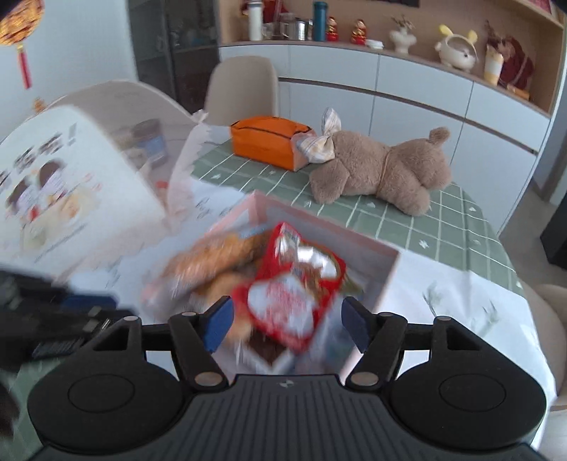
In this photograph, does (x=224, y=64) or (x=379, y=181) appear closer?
(x=379, y=181)

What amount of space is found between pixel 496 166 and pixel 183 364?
1318mm

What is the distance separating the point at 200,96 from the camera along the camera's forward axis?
4.700 feet

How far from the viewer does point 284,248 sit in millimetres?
277

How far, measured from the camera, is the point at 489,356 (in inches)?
2.11

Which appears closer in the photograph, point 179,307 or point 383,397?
point 383,397

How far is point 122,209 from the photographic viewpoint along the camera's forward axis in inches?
13.37

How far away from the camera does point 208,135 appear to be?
0.609 metres

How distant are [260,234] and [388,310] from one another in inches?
6.77

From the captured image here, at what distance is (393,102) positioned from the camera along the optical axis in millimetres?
965

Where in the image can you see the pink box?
[385,279]

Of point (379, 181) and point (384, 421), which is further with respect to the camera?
point (379, 181)

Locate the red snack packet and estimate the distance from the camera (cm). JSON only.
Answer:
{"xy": [296, 287], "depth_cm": 25.1}

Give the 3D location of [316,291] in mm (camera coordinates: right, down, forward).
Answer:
(30, 52, 260)

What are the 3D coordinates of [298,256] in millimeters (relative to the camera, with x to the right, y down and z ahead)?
(12, 18, 278)

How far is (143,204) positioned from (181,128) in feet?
1.012

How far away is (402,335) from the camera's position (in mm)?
75

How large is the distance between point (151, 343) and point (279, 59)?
4.323 feet

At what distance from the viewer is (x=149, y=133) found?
0.462 meters
